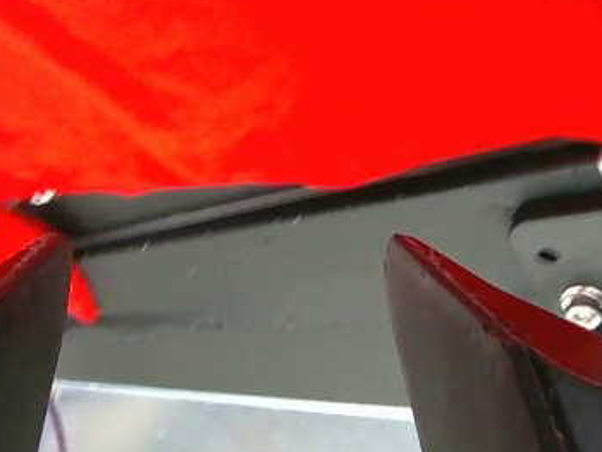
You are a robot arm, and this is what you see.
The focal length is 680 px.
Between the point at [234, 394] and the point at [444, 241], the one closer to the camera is the point at [444, 241].
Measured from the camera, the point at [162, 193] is 312 millimeters away.
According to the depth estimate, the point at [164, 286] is 366 millimeters from the camera.
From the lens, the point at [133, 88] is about 259 millimeters away.
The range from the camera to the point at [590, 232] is 206 millimeters.
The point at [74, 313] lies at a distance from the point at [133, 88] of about 226 millimeters.
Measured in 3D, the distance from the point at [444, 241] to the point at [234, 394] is 220 millimeters.
